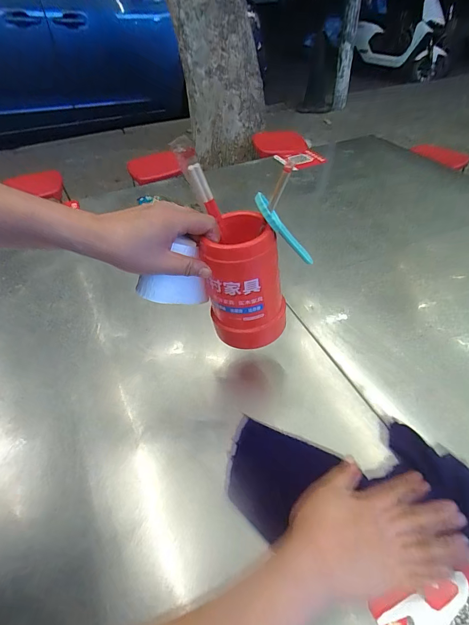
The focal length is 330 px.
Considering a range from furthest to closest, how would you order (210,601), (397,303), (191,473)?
(397,303) > (191,473) > (210,601)

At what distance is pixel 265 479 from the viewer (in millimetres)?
381

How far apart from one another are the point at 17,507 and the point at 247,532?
0.269 metres

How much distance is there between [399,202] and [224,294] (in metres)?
0.592

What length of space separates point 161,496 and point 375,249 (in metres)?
0.562

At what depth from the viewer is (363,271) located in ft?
2.001

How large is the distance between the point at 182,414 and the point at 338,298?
0.325 meters

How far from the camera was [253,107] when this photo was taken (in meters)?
2.147

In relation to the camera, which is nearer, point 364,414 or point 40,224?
point 40,224

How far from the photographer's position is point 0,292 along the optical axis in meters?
0.645

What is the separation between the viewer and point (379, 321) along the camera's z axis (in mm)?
532

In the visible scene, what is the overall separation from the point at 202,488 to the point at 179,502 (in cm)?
2.9

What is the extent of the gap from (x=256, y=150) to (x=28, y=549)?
214.4cm

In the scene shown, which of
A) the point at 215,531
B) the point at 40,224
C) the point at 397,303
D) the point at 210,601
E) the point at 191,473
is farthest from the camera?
the point at 397,303

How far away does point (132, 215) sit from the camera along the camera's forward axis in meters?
0.318

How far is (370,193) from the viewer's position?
2.597ft

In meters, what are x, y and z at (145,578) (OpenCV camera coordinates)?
(-0.088, 0.265, 0.330)

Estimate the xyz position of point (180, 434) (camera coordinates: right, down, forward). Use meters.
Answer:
(-0.068, 0.156, 0.424)

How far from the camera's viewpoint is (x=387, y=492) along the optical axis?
35.0 cm

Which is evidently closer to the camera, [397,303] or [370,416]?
[370,416]

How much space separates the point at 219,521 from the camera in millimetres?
360

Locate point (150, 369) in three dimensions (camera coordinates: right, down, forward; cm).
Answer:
(-12.8, 8.7, 50.2)

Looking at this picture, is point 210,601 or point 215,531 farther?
point 215,531
